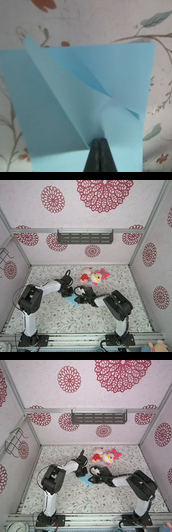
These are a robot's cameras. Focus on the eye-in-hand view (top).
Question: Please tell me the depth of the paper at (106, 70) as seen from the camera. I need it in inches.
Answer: ~3.0 in

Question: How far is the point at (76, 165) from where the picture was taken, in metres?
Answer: ~0.101 m

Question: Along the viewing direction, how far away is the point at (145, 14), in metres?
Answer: ~0.066 m

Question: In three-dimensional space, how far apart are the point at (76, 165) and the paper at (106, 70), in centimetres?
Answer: ~8.3 cm

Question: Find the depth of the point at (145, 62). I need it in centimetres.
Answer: ~7.8 cm

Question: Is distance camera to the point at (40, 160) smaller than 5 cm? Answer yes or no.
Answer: No

